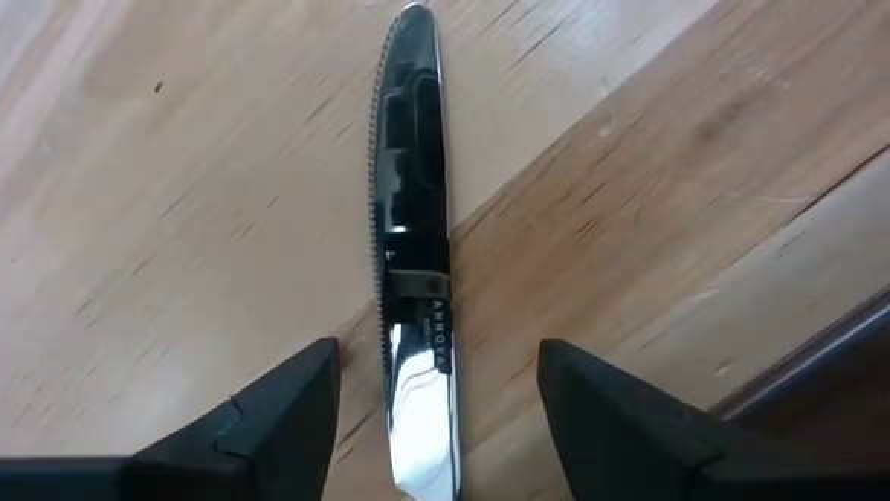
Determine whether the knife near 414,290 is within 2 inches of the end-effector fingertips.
yes
